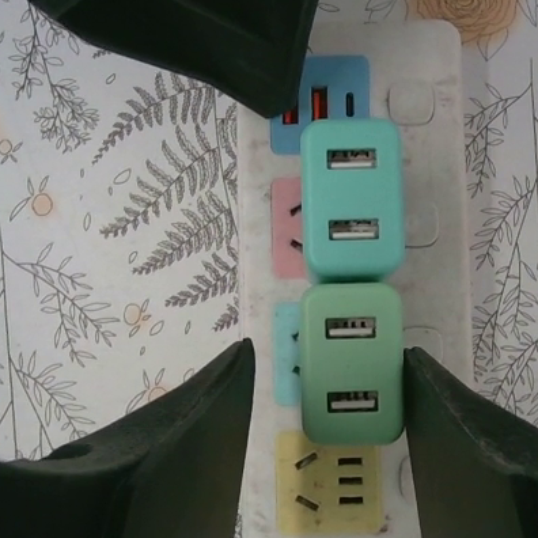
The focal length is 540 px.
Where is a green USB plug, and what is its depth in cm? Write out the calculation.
Pixel: (349, 321)
Opposite edges: (351, 284), (351, 444)
Size in the image = 444 - 284 = 160 px
True size ≈ 3.9 cm
Depth = focal length × true size / size in the image = 540 × 3.9 / 160 = 13.2 cm
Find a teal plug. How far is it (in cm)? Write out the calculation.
Pixel: (352, 158)
Opposite edges: (353, 120), (353, 280)
Size in the image = 280 - 120 = 160 px
True size ≈ 4.0 cm
Depth = focal length × true size / size in the image = 540 × 4.0 / 160 = 13.5 cm
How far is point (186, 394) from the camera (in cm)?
10.4
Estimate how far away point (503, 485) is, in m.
0.060
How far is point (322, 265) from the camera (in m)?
0.132
